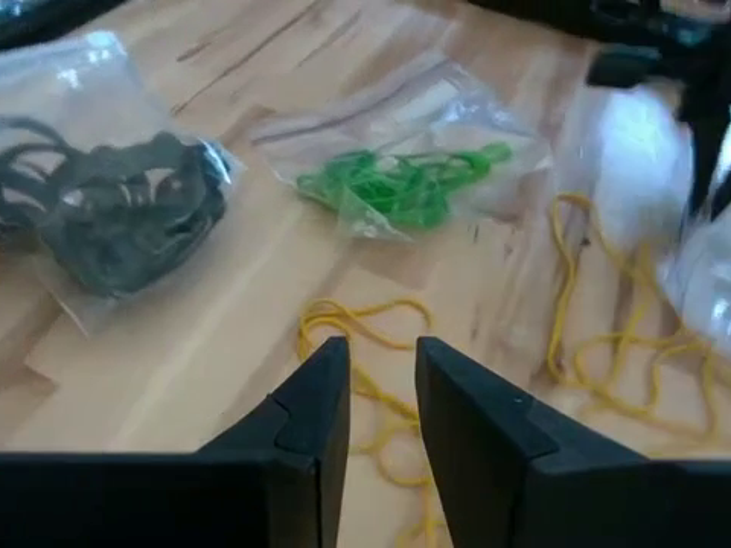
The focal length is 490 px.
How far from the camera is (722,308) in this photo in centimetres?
31.3

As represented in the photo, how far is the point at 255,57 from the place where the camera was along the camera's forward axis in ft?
1.36

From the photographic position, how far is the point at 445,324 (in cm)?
27.5

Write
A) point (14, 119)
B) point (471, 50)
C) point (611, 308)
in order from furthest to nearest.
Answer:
point (471, 50)
point (611, 308)
point (14, 119)

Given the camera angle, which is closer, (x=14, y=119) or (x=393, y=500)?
(x=393, y=500)

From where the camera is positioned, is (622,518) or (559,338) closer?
(622,518)

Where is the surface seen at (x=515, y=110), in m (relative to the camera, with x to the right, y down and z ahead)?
(0.122, -0.135, 0.417)

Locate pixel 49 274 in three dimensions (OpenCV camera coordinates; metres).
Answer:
(-0.149, 0.000, 0.219)

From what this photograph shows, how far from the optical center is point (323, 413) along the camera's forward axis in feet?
0.23

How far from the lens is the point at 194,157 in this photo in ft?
0.85

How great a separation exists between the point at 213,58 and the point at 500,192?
0.853 ft

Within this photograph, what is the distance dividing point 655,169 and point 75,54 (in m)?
0.41

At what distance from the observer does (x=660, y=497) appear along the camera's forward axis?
39 mm

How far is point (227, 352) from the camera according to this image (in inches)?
9.61

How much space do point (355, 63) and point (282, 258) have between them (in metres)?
0.23

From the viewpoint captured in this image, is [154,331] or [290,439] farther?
[154,331]

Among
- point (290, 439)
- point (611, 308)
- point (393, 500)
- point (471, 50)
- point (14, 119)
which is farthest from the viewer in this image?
point (471, 50)

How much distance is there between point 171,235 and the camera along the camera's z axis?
0.786ft

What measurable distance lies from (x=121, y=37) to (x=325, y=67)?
0.584ft

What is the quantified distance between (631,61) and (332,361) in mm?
310

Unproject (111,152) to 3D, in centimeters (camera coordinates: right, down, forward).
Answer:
(-13.4, -6.4, 24.9)

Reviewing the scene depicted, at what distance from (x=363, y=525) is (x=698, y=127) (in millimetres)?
300

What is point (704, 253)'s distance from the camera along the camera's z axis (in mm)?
341
